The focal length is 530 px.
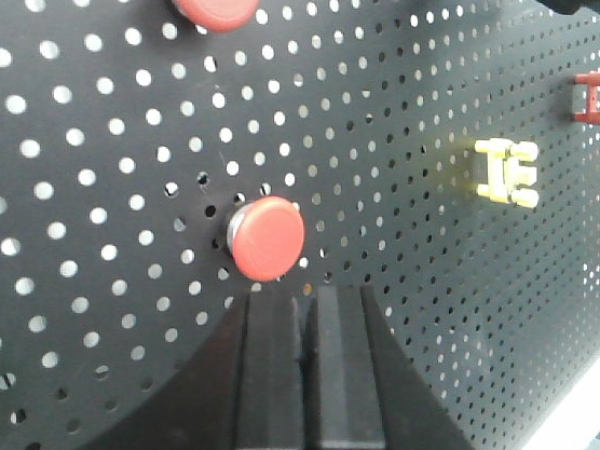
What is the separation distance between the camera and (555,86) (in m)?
0.441

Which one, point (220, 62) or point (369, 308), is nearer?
point (369, 308)

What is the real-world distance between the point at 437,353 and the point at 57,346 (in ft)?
0.885

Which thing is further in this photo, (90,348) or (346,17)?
(346,17)

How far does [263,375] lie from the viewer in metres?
0.084

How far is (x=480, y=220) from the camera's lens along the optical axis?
0.403 meters

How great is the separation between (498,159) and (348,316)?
29.4 cm

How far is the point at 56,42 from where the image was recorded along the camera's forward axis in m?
0.195

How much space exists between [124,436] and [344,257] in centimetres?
25.2

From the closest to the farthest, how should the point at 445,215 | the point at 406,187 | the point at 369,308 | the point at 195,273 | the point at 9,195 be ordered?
the point at 369,308, the point at 9,195, the point at 195,273, the point at 406,187, the point at 445,215

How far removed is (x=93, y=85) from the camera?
206 mm

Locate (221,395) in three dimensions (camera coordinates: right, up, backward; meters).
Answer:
(-0.011, -0.024, -0.077)

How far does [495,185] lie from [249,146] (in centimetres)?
18.9

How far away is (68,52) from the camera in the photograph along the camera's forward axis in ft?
0.651

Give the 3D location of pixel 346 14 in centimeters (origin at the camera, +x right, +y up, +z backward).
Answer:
(2.5, 11.4, -28.1)

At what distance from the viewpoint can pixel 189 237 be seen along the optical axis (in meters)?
0.245

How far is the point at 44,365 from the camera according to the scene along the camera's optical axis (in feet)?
0.710

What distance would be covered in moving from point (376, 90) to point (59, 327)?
204mm

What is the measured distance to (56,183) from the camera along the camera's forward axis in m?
0.205

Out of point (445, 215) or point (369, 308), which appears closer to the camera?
point (369, 308)

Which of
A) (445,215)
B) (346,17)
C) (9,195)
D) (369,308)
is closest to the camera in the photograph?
(369,308)

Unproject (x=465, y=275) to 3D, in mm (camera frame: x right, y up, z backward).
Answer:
(124, -38, -402)
